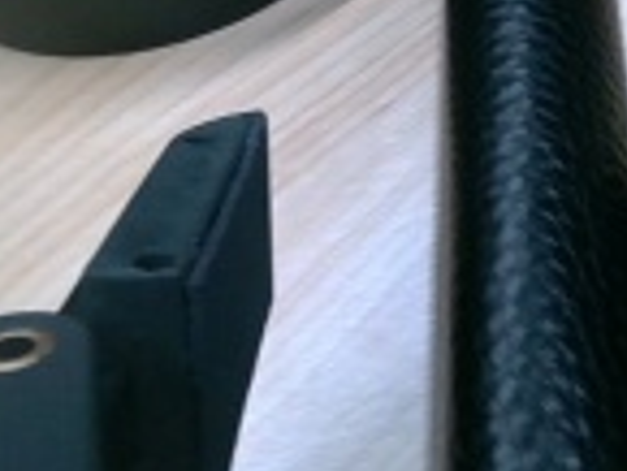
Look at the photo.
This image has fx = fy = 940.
depth from camera for the spot at 157,23
Give it in centimetres. Reply in plain English.
=> About 23.7 cm.
Find the distance between the spot at 464,231 and the spot at 123,166. Give it in centimetres. Reply in plain English.
=> Somewhere around 14.8 cm.
What's the camera depth reading for the spot at 123,166, in centimetres? Reply in plain English.
=> About 22.6 cm.
Please tell me whether the spot at 464,231 or the spot at 58,365 is farther from the camera. Reply in plain English.
=> I'd go with the spot at 464,231.
